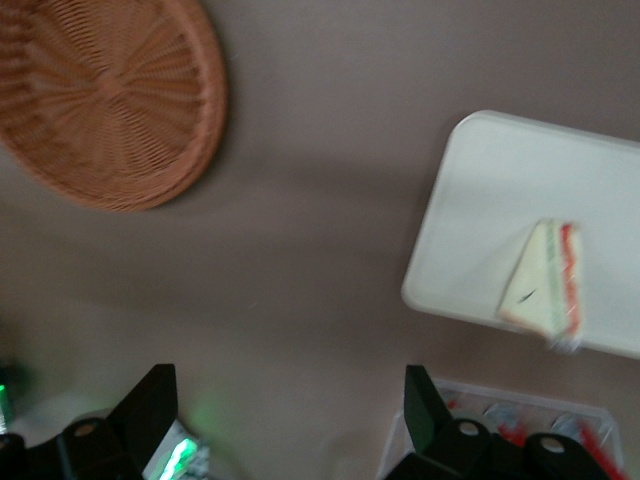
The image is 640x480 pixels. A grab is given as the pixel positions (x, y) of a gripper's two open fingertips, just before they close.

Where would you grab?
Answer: [[529, 334], [591, 306]]

